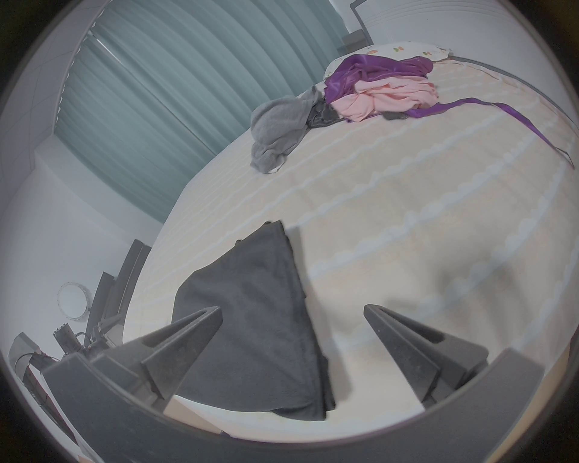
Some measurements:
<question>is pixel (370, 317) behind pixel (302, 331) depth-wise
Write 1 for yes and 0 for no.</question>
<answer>0</answer>
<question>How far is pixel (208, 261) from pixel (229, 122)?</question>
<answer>58.2 in.</answer>
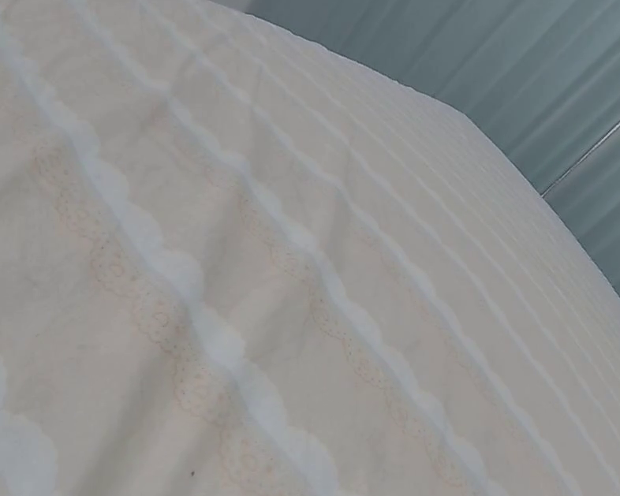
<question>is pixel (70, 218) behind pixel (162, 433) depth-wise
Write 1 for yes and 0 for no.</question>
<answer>1</answer>
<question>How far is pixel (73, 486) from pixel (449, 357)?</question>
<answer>7.6 in.</answer>
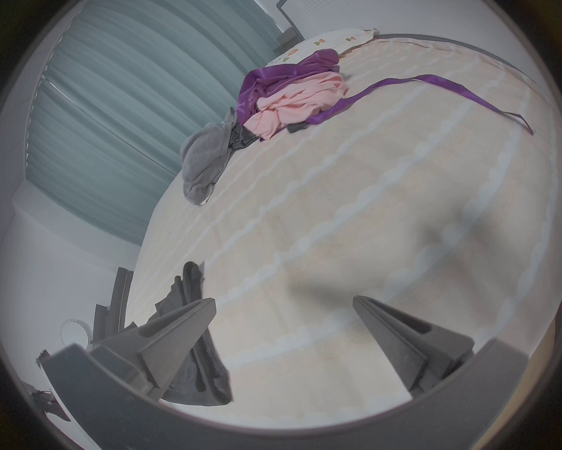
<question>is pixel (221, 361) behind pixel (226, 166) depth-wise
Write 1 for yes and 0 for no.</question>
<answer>0</answer>
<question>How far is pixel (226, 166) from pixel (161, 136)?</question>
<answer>54.7 in.</answer>
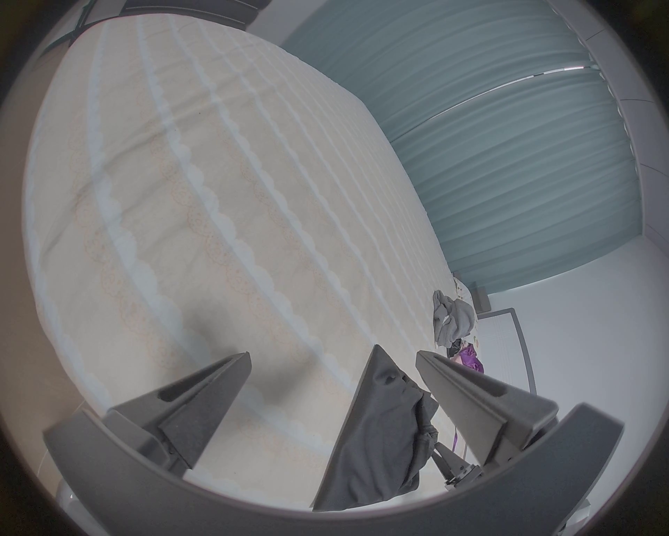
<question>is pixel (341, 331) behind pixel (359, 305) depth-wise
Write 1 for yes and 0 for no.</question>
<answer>0</answer>
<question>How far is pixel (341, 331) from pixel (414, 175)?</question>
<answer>60.3 in.</answer>
